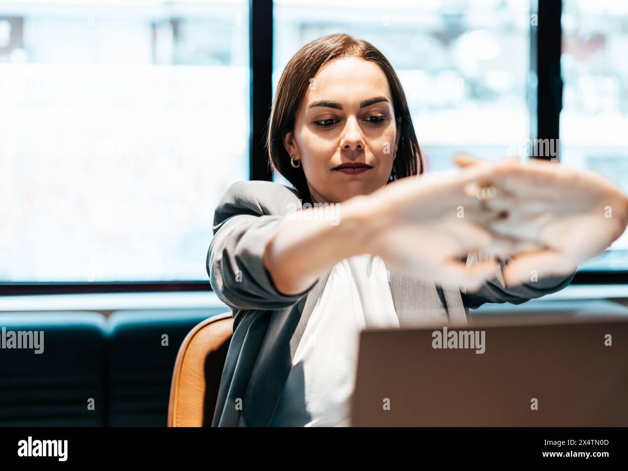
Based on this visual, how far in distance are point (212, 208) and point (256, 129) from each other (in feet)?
1.16

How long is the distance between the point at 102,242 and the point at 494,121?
5.29 feet

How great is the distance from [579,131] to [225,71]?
1445 mm

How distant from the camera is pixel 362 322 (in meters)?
0.86

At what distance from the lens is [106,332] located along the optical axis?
6.21 feet

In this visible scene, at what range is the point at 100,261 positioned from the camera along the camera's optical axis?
6.89ft

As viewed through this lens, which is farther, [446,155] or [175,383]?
[446,155]

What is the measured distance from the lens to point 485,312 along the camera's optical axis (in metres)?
0.42

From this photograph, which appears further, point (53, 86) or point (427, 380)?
point (53, 86)

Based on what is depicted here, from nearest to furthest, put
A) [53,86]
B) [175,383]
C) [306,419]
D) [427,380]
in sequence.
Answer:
[427,380] → [306,419] → [175,383] → [53,86]

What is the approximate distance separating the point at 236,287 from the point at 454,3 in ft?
6.21

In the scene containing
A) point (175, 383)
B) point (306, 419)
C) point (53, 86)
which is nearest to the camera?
point (306, 419)

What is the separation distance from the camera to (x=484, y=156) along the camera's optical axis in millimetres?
2249

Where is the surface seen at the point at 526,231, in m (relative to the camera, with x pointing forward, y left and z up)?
(0.44, -0.17, 0.00)

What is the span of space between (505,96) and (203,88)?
120 centimetres

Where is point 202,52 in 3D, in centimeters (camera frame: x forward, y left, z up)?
(210, 42, 70)

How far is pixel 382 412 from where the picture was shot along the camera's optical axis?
17.4 inches

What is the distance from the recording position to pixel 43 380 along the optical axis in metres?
1.86

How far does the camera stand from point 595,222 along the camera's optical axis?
1.59 ft

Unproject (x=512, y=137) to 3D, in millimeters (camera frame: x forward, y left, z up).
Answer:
(2251, -808, 399)

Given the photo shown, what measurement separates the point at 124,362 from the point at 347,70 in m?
1.41

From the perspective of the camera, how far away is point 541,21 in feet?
7.12
